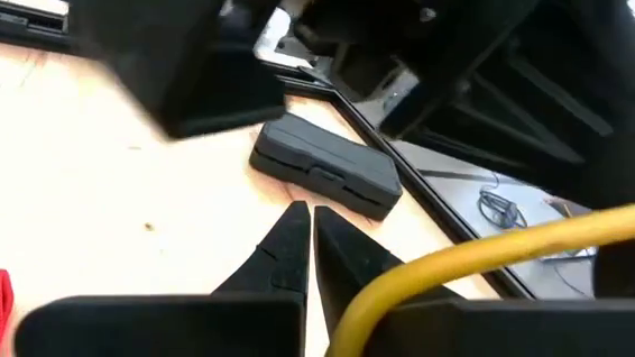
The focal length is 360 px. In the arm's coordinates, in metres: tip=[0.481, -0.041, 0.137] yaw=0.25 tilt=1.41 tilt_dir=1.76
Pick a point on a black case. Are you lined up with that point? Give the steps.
Black case: at (302, 154)
Spot straight below the gripper: (313, 218)
Gap right in the picture: about 0.046 m, ignoring height (the point only appears left of the landing spot because of the viewpoint)
Gap up in the picture: about 0.221 m
Picture right, in the arm's axes = (cos(yaw), sin(yaw)) = (cos(0.25), sin(0.25)) = (0.969, 0.247)
Picture up, in the arm's axes = (-sin(yaw), cos(yaw)) = (-0.247, 0.969)
Move = gap right * picture right + gap up * picture up = 0.046 * (0.969, 0.247) + 0.221 * (-0.247, 0.969) = (-0.010, 0.226) m
New position = tip + move = (0.481, -0.041) + (-0.010, 0.226) = (0.471, 0.185) m
Distance to move = sqrt((-0.010)^2 + 0.226^2) = 0.226 m
Lined up (within 0.02 m)? 0.226 >= 0.02, so no
